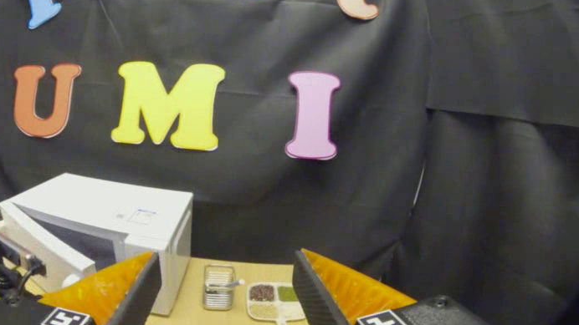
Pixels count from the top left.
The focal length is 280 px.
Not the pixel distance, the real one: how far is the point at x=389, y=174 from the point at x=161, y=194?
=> 750 mm or so.
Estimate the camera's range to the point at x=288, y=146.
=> 840 mm.
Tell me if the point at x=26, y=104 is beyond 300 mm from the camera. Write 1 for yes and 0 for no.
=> 1
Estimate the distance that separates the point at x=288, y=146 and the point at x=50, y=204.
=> Straight line: 695 mm.
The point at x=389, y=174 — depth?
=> I'd estimate 908 mm.
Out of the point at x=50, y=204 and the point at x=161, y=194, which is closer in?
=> The point at x=50, y=204, it seems.
